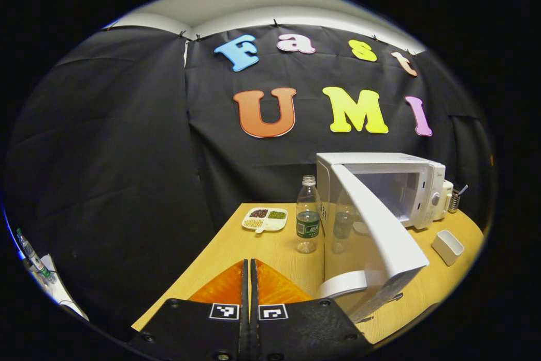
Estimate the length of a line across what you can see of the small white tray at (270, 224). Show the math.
Physical span ≈ 15.3 cm
Edges: (243, 219), (286, 222)
Span in pixels = sqrt((286 - 243)^2 + (222 - 219)^2) = 43 px
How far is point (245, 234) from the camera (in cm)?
50.6
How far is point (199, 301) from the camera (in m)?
0.072
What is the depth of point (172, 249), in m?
0.682
